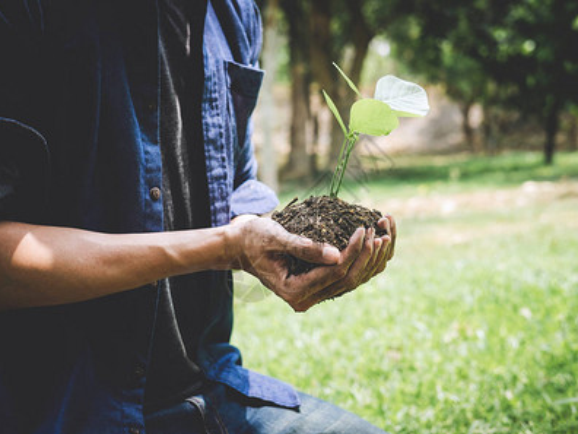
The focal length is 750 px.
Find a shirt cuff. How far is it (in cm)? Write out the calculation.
Pixel: (253, 199)
Endpoints: (231, 202), (276, 196)
Span in pixels = sqrt((276 - 231)^2 + (202 - 196)^2) = 45 px
Real span: about 5.7 cm
Distance from the camera = focal length * real span / span in pixels = 750 * 5.7 / 45 = 95.0 cm
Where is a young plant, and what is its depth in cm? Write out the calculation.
Pixel: (375, 116)
Endpoints: (330, 186), (412, 82)
Span in pixels = sqrt((412 - 330)^2 + (186 - 82)^2) = 132 px
Real span: about 14.3 cm
Distance from the camera = focal length * real span / span in pixels = 750 * 14.3 / 132 = 81.2 cm
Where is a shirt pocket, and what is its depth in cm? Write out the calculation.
Pixel: (243, 97)
Endpoints: (240, 149), (243, 65)
Span in pixels = sqrt((243 - 240)^2 + (149 - 65)^2) = 84 px
Real span: about 10.3 cm
Distance from the camera = focal length * real span / span in pixels = 750 * 10.3 / 84 = 92.0 cm
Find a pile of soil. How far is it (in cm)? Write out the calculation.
Pixel: (324, 224)
Endpoints: (286, 230), (381, 215)
Span in pixels = sqrt((381 - 286)^2 + (230 - 215)^2) = 96 px
Real span: about 10.5 cm
Distance from the camera = focal length * real span / span in pixels = 750 * 10.5 / 96 = 82.0 cm
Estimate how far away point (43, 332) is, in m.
0.737
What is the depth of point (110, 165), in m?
0.757
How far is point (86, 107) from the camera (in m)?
0.735
